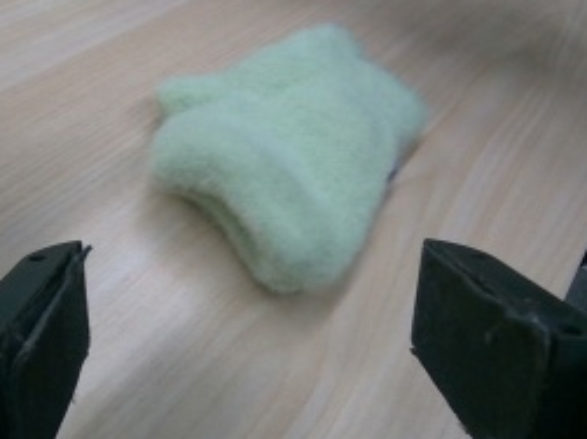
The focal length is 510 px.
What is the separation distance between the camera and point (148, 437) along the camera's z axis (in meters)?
0.118

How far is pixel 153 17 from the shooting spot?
21.1 centimetres

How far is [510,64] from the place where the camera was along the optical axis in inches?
10.98

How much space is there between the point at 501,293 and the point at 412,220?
112 mm

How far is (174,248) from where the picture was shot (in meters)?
0.151

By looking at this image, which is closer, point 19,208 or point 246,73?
point 19,208

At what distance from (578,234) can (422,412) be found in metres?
0.112

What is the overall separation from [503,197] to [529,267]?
32 millimetres

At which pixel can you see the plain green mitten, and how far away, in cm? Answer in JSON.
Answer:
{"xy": [291, 148], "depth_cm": 15.7}

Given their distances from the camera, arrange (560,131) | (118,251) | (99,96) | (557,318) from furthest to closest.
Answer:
(560,131), (99,96), (118,251), (557,318)

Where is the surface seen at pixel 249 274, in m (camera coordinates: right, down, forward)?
(-0.014, 0.017, 0.155)

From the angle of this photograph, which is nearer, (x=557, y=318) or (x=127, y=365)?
(x=557, y=318)

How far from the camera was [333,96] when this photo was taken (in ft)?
0.575

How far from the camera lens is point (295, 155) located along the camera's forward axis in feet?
0.513

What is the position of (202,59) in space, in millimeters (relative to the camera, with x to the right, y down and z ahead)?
(-38, -65, 205)

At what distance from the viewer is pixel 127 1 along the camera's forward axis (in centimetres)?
21.2

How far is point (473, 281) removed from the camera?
8.5 cm

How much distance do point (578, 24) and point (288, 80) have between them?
233 mm
